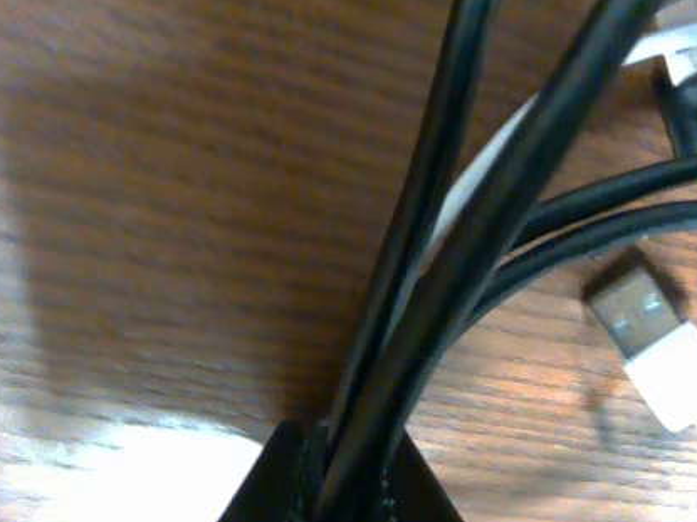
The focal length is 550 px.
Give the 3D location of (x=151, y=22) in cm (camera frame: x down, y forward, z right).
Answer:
(-3.1, 7.1, -2.6)

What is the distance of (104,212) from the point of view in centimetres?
7.7

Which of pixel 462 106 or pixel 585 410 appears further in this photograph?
pixel 585 410

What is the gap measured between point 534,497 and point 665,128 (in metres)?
0.079

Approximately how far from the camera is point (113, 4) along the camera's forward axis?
0.069 m

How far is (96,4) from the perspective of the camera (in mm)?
68

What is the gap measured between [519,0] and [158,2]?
51mm

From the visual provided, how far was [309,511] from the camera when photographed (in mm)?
79

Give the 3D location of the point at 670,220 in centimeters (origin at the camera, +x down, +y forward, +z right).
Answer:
(-0.7, 8.9, 5.3)

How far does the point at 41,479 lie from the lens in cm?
9.0

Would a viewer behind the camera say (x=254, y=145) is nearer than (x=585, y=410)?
Yes

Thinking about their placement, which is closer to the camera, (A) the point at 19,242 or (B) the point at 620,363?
(A) the point at 19,242

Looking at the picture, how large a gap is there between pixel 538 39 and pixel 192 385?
7.7 centimetres

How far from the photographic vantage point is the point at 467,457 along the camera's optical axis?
109mm

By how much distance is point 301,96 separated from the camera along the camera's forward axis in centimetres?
7.8

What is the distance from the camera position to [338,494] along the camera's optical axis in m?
0.079

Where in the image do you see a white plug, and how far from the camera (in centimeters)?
[637, 313], 10.0 centimeters
